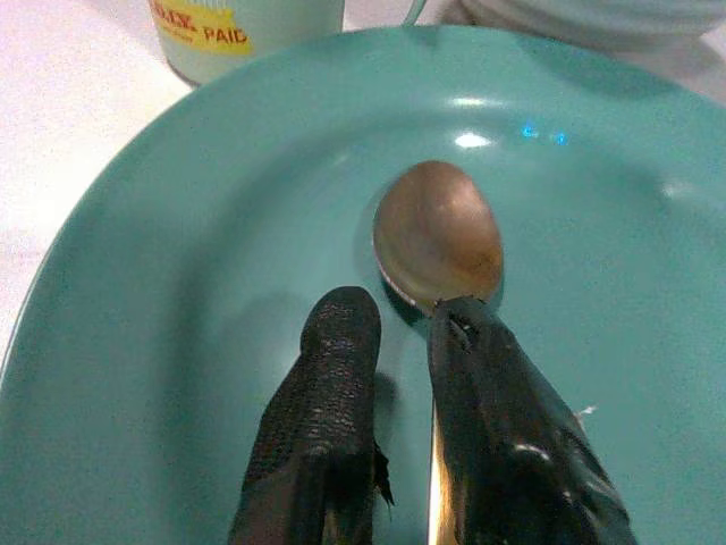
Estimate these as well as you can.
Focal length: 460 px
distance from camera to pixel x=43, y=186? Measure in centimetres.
13.7 cm, roughly.

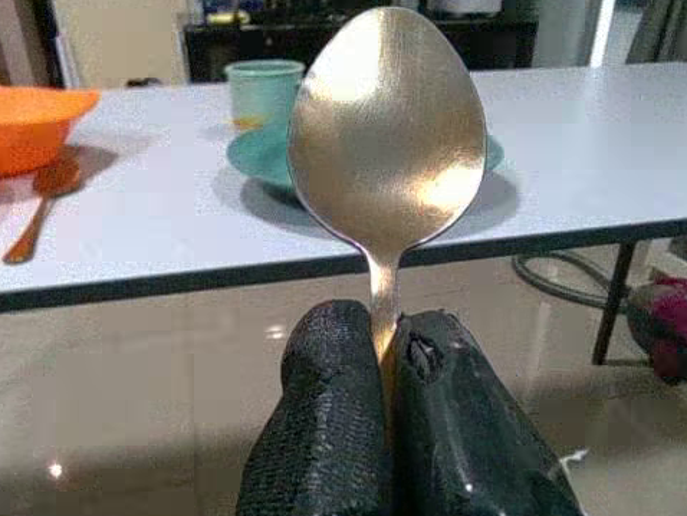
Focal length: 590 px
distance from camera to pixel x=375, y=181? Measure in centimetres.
12.0 cm, roughly.

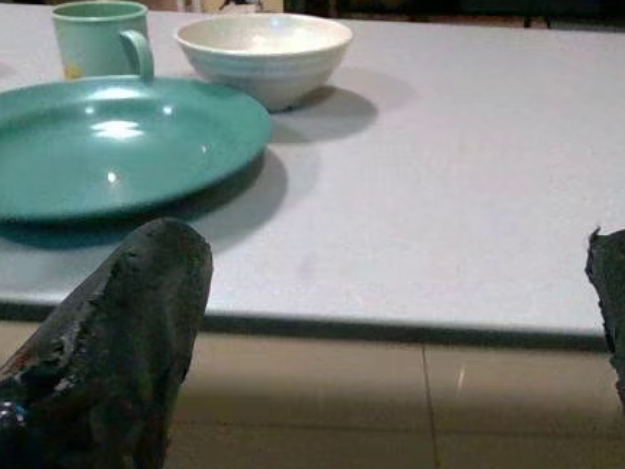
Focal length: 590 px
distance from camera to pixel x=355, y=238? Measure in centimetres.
33.4 cm, roughly.

